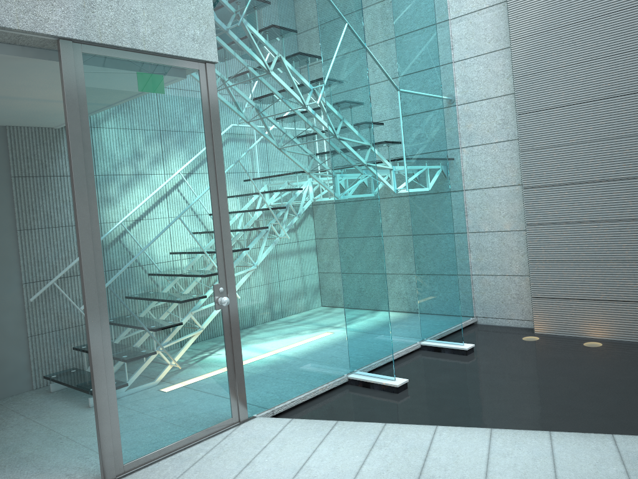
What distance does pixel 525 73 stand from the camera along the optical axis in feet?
15.1

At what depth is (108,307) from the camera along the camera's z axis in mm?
2607

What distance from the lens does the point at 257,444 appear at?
283 centimetres

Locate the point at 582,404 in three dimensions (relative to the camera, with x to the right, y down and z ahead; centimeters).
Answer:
(148, 103, 311)

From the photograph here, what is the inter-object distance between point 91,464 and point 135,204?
132 cm

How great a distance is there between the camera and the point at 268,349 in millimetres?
3327

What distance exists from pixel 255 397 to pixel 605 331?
2843 millimetres

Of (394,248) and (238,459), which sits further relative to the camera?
(394,248)

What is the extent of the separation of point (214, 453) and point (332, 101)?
7.58 feet

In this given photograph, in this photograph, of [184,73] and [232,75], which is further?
[232,75]

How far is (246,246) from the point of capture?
3.24m

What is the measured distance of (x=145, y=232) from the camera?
2.77 metres

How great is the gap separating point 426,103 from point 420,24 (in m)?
0.63

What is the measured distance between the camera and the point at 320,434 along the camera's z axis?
2.88 metres

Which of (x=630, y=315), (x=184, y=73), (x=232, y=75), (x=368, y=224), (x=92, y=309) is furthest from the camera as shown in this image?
(x=630, y=315)

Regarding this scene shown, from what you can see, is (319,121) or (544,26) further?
(544,26)

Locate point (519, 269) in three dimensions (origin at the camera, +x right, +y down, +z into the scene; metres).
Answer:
(1.80, 0.44, 4.94)

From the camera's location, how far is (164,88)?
9.48ft

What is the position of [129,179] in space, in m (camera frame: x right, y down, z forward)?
(-0.93, -0.20, 2.72)

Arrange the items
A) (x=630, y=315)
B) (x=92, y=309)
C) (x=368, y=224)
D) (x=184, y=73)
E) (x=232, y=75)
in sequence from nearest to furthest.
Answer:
(x=92, y=309) → (x=184, y=73) → (x=232, y=75) → (x=368, y=224) → (x=630, y=315)

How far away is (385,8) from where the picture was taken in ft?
14.5

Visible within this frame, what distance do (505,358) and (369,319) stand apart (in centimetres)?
115

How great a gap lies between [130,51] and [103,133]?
1.49 ft
